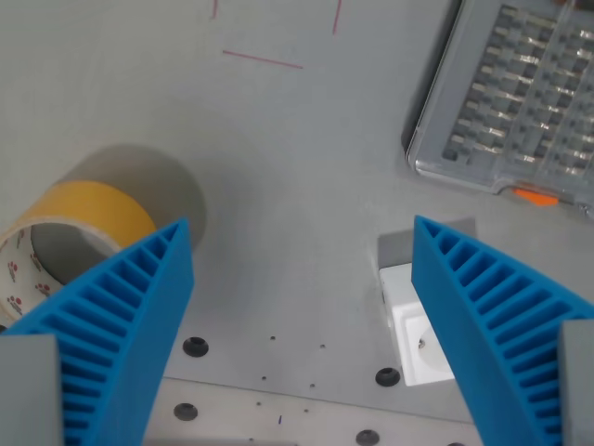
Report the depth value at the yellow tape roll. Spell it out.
Thirty-two centimetres

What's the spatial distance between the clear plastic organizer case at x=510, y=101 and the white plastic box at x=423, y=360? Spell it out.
Sixteen centimetres

